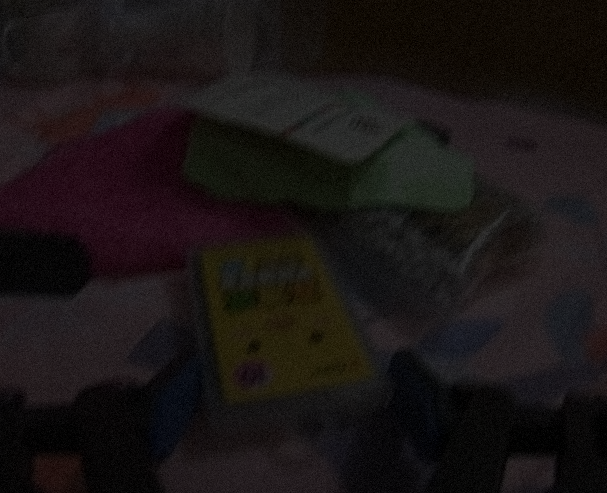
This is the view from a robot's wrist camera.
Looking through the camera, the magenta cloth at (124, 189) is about 24.1 centimetres away.
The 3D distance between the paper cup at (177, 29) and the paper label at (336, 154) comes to 31.0 centimetres.
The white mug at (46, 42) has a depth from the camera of 46.2 centimetres.
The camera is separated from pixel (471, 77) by 45.4 centimetres.
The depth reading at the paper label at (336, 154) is 21.3 centimetres.
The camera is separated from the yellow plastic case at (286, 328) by 15.3 centimetres.
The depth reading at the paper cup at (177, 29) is 44.1 centimetres.
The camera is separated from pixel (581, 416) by 7.8 centimetres.
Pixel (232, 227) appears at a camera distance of 22.3 centimetres.
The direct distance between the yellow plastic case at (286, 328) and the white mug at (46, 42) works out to 47.2 centimetres.
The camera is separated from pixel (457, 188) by 21.9 centimetres.
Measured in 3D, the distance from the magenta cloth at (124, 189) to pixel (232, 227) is 6.3 centimetres.
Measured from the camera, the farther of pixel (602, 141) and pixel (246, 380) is pixel (602, 141).
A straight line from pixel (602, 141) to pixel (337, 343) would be 32.1 centimetres long.
